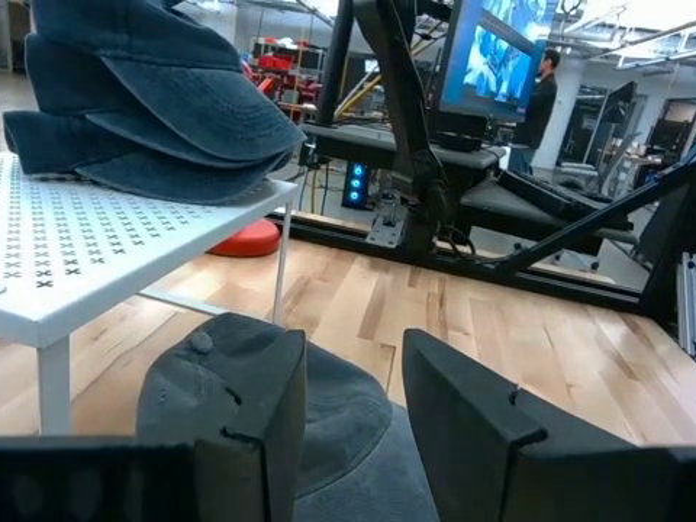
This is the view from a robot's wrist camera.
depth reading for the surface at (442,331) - 0.539 m.
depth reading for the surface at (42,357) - 0.165 m.
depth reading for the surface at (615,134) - 3.540 m.
